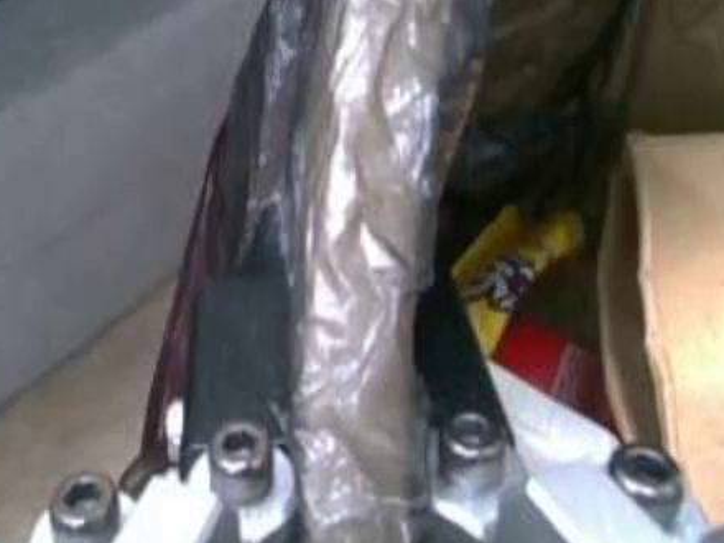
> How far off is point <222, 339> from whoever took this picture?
about 113 millimeters
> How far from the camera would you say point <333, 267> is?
about 105 millimeters
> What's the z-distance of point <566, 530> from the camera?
about 88 millimeters
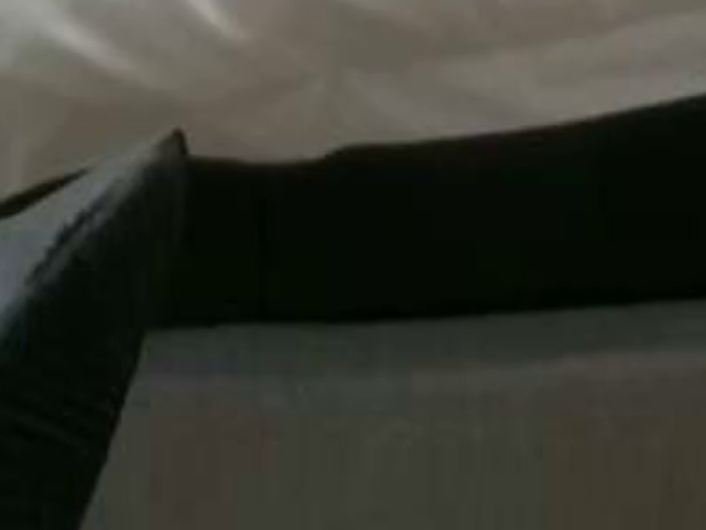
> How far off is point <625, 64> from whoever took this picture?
about 479 millimeters
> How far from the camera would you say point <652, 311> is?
about 597 millimeters
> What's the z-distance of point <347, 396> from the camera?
about 564 millimeters
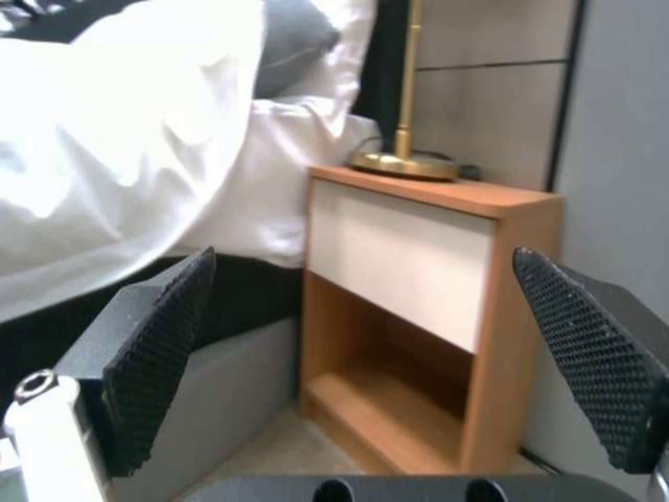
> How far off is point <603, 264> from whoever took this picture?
about 693 millimeters
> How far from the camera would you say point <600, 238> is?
about 688 millimeters
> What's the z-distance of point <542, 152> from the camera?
about 713 millimeters
